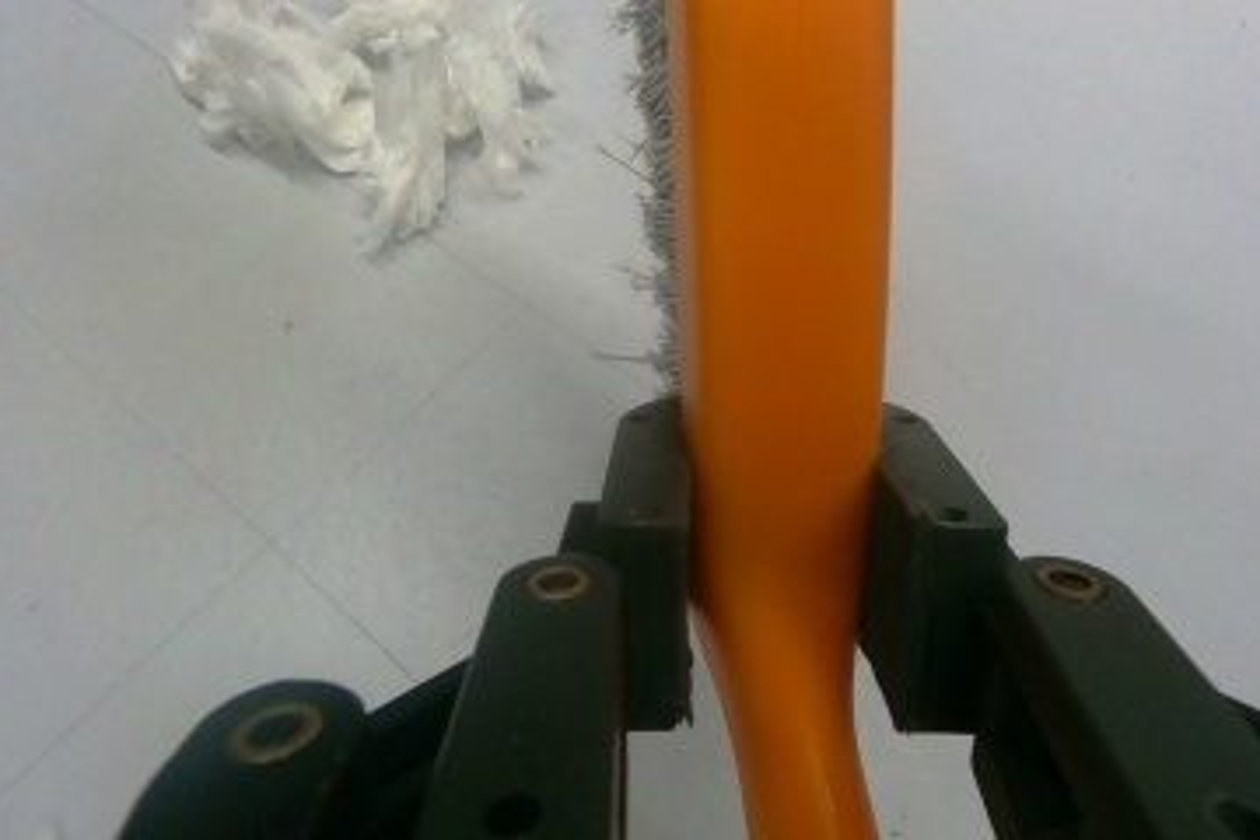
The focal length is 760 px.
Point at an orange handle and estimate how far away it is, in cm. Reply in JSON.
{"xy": [778, 78], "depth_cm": 7.7}
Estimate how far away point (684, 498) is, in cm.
8.2
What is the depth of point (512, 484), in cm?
19.6
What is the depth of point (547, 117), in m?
0.258
